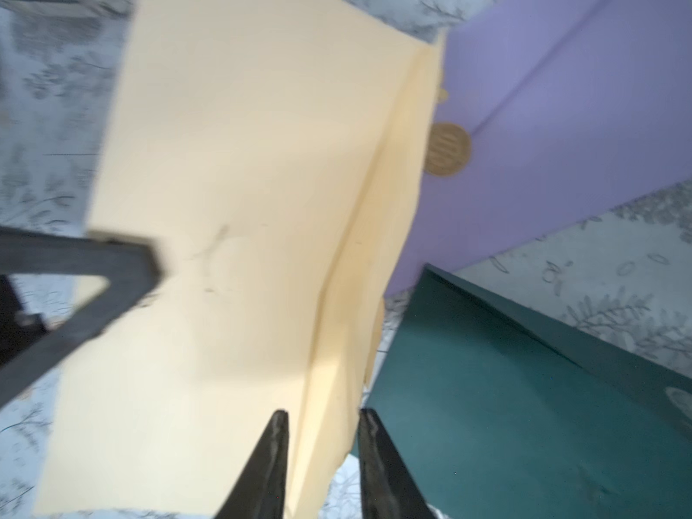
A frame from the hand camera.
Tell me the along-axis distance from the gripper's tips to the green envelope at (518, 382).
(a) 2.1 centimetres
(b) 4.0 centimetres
b
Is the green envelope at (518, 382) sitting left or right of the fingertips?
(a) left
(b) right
b
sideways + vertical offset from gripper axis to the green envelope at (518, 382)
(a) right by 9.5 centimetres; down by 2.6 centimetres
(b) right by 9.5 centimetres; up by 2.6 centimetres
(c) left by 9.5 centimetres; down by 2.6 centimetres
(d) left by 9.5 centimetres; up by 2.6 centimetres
a
